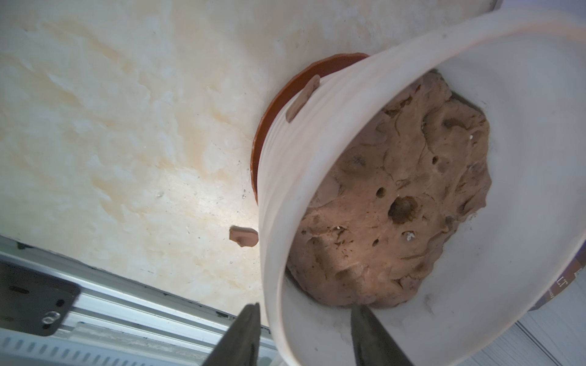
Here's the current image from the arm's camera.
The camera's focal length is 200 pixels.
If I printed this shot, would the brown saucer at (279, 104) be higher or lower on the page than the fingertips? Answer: Higher.
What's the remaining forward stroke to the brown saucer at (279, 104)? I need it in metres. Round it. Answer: 0.15m.
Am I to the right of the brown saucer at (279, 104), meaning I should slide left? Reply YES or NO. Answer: YES.
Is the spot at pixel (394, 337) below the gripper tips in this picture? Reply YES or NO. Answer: YES.
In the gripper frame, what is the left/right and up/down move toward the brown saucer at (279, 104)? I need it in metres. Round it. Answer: Left by 0.02m; up by 0.07m.
